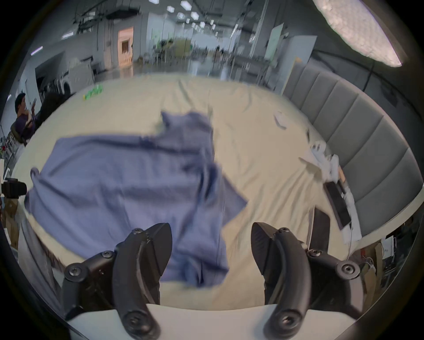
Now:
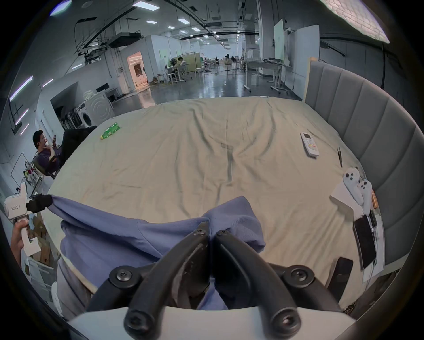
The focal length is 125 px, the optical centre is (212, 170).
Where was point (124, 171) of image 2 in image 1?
[106, 118]
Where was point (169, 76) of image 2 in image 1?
[156, 57]
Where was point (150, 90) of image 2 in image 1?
[132, 69]
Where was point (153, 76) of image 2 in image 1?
[139, 55]
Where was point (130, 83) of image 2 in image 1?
[115, 59]
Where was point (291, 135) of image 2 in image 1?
[265, 110]
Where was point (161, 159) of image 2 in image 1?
[145, 109]
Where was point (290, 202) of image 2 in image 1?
[263, 149]
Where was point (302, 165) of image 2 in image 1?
[273, 130]
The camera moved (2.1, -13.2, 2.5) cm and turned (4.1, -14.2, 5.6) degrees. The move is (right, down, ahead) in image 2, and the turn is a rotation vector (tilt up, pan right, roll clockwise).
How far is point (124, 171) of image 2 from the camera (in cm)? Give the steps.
Match in image 1: (106, 118)
Lens distortion: too large to triangulate
Estimated depth ≈ 39.6 cm
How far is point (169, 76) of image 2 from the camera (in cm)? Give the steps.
Match in image 1: (156, 57)
Lens distortion: too large to triangulate
Estimated depth ≈ 435.4 cm
